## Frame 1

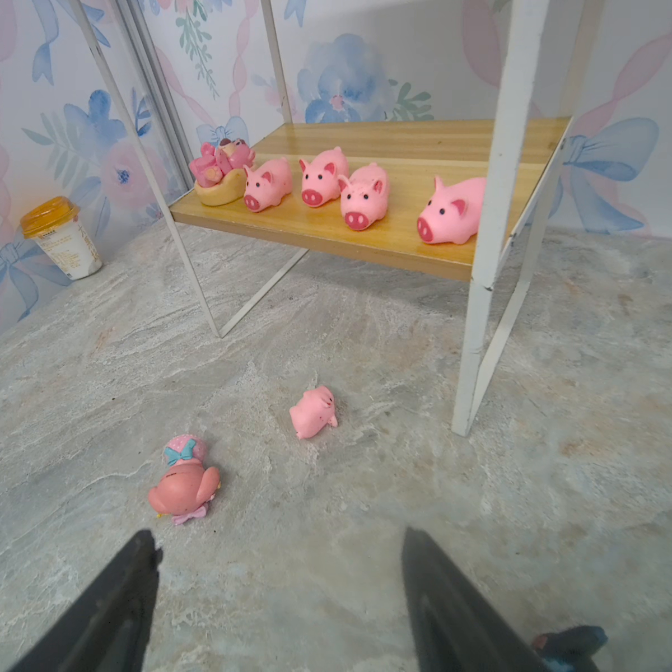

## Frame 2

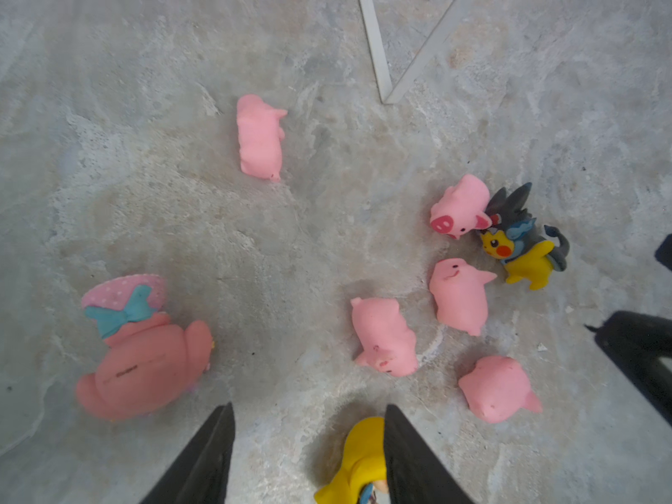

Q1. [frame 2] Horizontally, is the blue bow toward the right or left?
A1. Left.

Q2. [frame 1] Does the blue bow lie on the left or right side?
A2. Left.

